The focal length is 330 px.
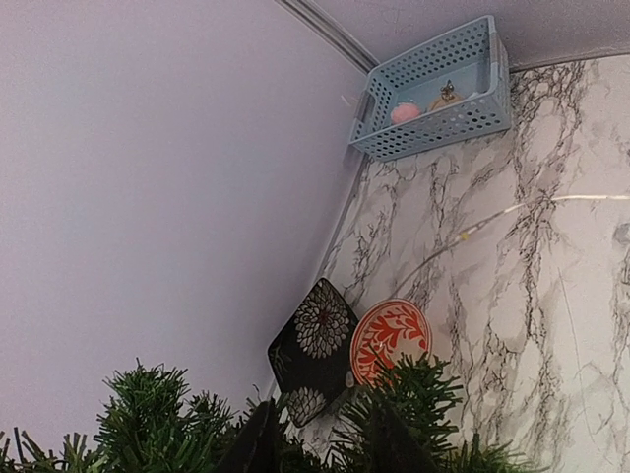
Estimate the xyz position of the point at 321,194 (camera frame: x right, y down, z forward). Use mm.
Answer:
(0, -95, 649)

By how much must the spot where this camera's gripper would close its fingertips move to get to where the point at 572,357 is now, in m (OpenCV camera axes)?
(0.246, 0.059, 0.156)

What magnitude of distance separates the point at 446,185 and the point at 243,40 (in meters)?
0.441

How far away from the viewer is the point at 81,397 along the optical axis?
41.6 cm

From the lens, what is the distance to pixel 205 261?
1.745 ft

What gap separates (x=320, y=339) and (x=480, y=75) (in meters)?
0.541

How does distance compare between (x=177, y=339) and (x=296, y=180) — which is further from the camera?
(x=296, y=180)

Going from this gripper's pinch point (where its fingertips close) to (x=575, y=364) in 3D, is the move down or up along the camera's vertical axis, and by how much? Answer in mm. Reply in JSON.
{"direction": "down", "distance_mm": 65}

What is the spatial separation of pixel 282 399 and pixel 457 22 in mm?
739

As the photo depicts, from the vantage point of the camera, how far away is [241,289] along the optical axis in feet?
1.878

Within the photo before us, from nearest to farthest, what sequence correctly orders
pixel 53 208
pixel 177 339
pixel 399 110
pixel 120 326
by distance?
1. pixel 53 208
2. pixel 120 326
3. pixel 177 339
4. pixel 399 110

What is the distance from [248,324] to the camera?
584mm

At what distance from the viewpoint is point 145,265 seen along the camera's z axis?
0.476m

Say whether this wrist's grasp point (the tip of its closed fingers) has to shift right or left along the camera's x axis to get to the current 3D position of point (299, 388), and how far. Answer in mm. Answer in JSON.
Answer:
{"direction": "left", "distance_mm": 37}

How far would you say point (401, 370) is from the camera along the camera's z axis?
16.0 centimetres

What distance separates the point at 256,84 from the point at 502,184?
44.5 cm

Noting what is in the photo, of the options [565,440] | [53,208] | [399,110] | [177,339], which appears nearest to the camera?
[565,440]

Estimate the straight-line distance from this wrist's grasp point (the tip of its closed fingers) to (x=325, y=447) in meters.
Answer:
0.424

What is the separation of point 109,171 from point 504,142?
59.0cm

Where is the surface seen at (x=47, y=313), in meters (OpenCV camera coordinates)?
(-0.425, 0.110, 0.387)

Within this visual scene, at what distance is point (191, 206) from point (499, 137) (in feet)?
1.609

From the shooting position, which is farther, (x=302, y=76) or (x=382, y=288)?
(x=302, y=76)

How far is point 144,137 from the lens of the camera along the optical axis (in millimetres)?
455

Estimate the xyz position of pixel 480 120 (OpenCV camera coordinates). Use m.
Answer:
(0.230, -0.176, 0.419)

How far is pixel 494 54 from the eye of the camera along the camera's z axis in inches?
15.08

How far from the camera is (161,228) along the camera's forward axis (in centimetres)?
48.7
